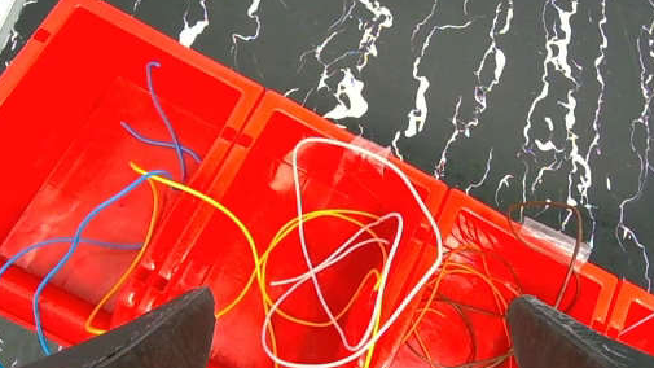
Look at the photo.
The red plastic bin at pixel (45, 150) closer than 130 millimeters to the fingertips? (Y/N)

N.

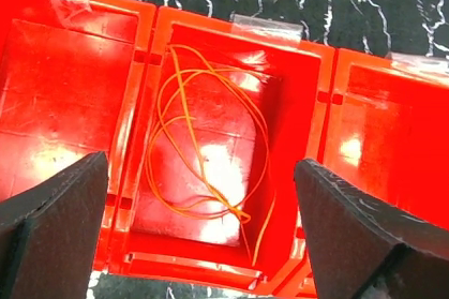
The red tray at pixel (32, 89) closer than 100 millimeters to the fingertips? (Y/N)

N.

